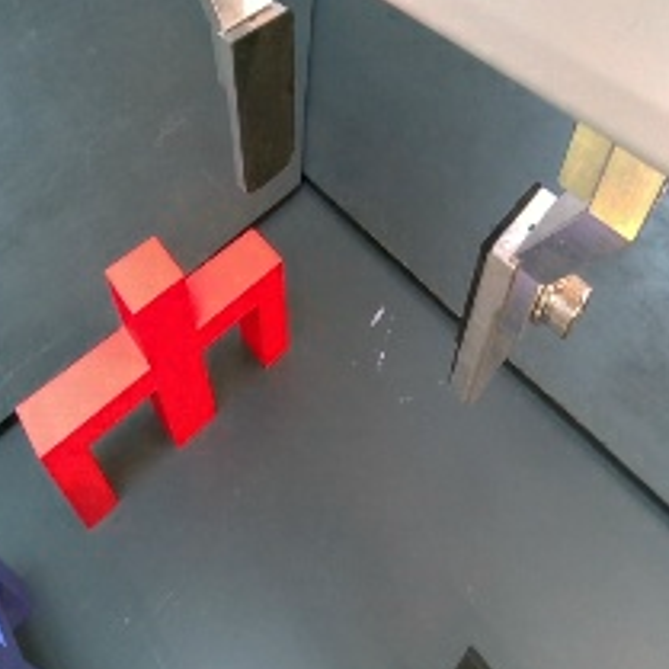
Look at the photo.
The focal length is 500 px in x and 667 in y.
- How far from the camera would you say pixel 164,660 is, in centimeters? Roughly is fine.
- 26 centimeters
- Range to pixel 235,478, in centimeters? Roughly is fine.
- 31 centimeters
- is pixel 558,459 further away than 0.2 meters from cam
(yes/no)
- yes
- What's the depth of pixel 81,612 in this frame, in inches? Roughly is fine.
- 11 inches
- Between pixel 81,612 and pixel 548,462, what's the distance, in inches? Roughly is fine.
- 11 inches
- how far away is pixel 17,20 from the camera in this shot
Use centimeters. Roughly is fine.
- 32 centimeters
